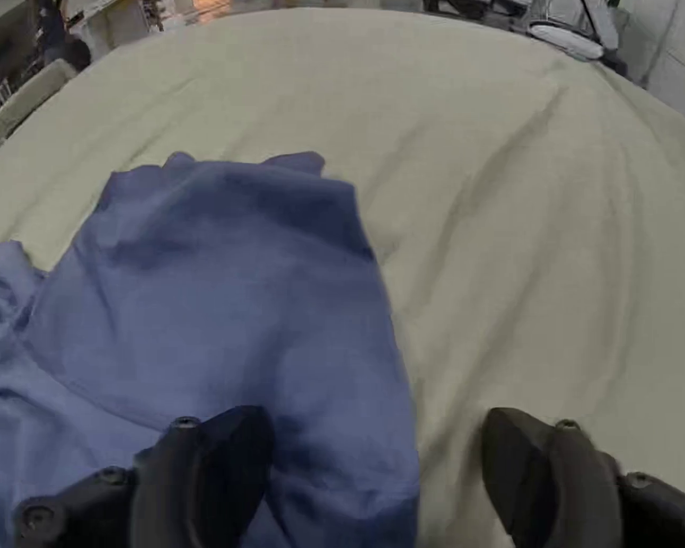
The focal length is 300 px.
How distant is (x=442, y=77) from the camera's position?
248 mm

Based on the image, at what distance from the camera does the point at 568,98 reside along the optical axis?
0.240m

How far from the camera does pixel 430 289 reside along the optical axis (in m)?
0.128

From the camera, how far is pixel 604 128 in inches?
8.14

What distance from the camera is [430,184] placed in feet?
0.527

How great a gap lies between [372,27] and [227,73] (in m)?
0.259

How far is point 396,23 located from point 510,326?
0.548 metres

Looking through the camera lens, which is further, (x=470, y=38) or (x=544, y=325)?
(x=470, y=38)

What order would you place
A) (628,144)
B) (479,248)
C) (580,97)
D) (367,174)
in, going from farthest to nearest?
1. (580,97)
2. (628,144)
3. (367,174)
4. (479,248)

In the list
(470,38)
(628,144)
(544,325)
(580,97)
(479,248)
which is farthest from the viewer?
(470,38)

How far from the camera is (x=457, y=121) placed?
0.198 m

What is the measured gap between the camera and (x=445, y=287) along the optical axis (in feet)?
0.418

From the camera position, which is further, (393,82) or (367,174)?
(393,82)

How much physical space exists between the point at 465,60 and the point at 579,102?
14.6 centimetres

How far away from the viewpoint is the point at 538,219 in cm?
14.3

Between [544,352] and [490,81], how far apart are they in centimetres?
28.3

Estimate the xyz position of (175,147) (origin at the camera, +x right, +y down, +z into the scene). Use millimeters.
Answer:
(-135, -100, 206)

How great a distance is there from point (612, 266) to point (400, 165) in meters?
0.141

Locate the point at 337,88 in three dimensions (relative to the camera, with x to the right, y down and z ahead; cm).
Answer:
(-0.8, -16.5, 23.6)

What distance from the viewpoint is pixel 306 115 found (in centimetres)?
21.0

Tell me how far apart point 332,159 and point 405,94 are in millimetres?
112

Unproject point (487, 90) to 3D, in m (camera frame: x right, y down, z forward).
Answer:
(0.135, -0.181, 0.233)
